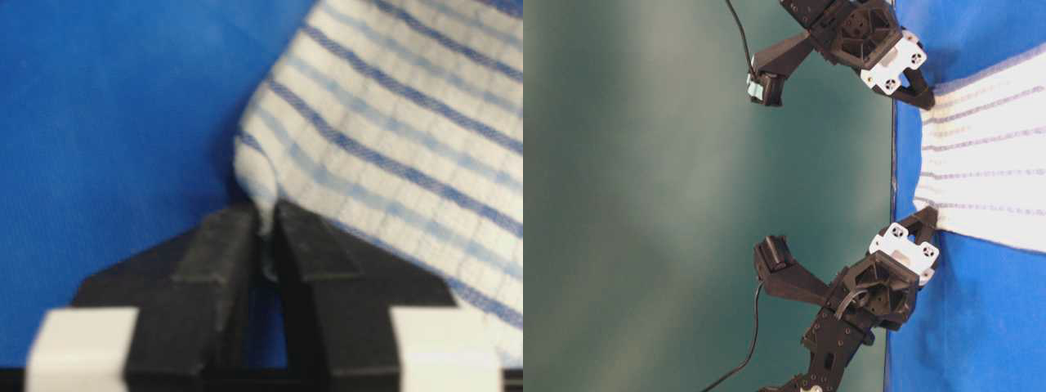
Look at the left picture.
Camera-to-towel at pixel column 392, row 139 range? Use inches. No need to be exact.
About 7 inches.
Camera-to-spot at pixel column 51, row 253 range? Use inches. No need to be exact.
About 6 inches.
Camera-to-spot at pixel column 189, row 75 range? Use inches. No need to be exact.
About 7 inches.
